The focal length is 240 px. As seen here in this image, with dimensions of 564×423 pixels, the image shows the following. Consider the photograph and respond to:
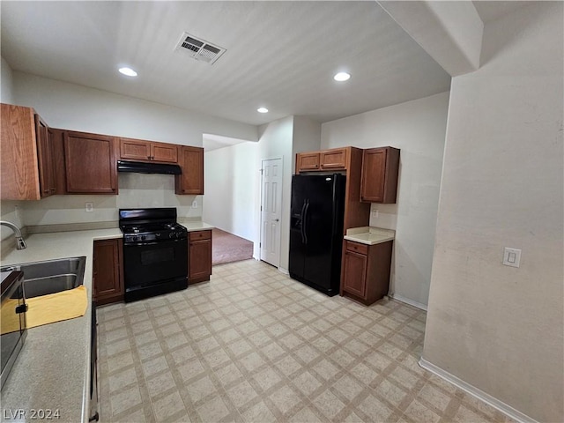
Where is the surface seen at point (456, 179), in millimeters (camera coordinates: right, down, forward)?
(1376, -253, 1896)

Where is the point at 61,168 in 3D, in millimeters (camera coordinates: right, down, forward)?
(-2601, -504, 2840)

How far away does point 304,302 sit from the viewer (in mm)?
3250

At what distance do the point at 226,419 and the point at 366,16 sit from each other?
2897 millimetres

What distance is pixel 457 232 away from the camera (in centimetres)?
191

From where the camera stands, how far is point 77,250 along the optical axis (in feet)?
7.34

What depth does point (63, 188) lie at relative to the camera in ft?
9.40

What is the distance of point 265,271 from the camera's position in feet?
14.3

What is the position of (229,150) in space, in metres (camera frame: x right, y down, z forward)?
(-1.50, -1.75, 6.88)

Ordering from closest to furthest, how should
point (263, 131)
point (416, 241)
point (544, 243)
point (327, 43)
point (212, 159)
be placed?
point (544, 243) → point (327, 43) → point (416, 241) → point (263, 131) → point (212, 159)

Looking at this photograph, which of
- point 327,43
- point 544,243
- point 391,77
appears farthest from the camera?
point 391,77

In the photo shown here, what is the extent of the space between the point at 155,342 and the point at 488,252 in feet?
9.78

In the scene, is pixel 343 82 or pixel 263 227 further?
pixel 263 227

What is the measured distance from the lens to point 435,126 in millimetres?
2967

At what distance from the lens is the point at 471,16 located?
1.58m

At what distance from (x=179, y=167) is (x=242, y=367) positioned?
108 inches

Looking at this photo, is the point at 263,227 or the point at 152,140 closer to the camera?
the point at 152,140

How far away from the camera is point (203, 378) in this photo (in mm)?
1946

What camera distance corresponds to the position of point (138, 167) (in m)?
3.20

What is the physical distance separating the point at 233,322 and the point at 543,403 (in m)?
2.54

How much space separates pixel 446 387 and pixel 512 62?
246 cm

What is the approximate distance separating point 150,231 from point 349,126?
336 cm

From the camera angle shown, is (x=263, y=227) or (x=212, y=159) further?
(x=212, y=159)
